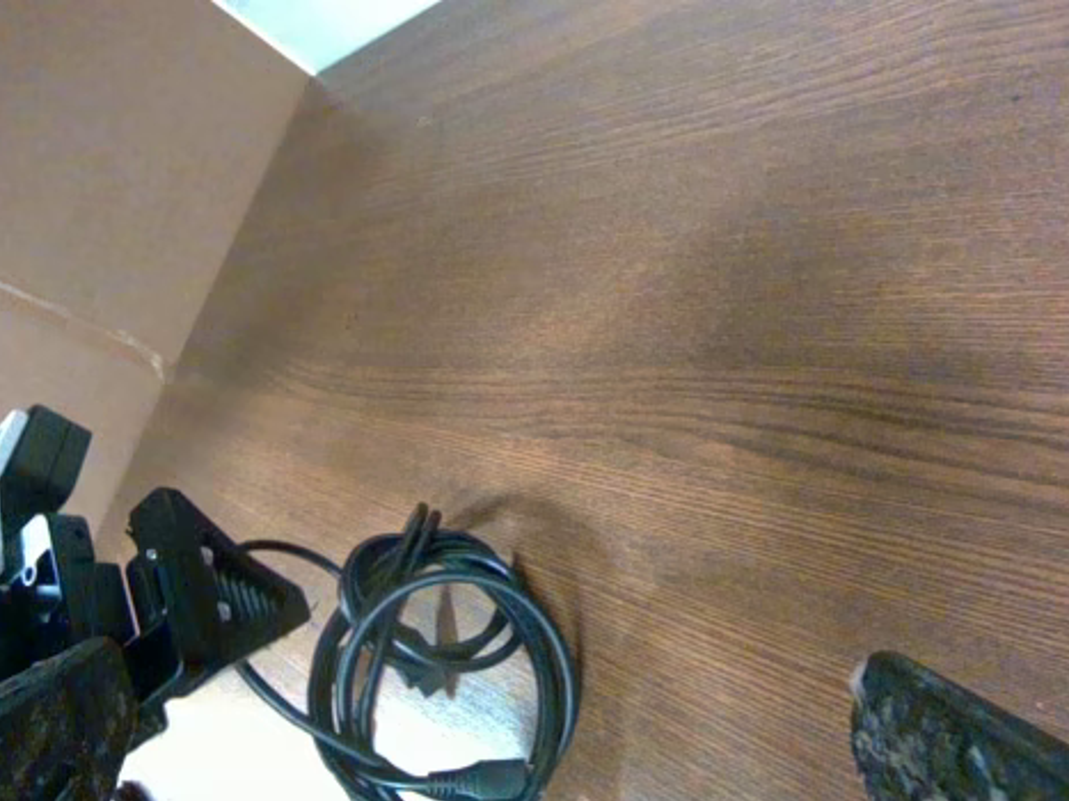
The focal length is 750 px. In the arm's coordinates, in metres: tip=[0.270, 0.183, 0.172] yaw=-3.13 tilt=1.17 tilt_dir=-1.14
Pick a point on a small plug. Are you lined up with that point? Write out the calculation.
Small plug: at (488, 781)
Going straight down, the gripper lands at: (951, 792)
Offset right in the picture ≈ -0.153 m
Offset up in the picture ≈ 0.011 m
Picture right, in the arm's axes = (cos(yaw), sin(yaw)) = (cos(-3.13), sin(-3.13)) = (-1.000, -0.012)
Picture up, in the arm's axes = (-sin(yaw), cos(yaw)) = (0.012, -1.000)
Move = offset right · picture right + offset up · picture up = -0.153 · (-1.000, -0.012) + 0.011 · (0.012, -1.000) = (0.153, -0.009) m
New position = tip + move = (0.270, 0.183) + (0.153, -0.009) = (0.423, 0.174) m
Distance to move = √(0.153² + (-0.009)²) = 0.153 m
Lined up (within 0.02 m)? 0.153 ≥ 0.02, so no
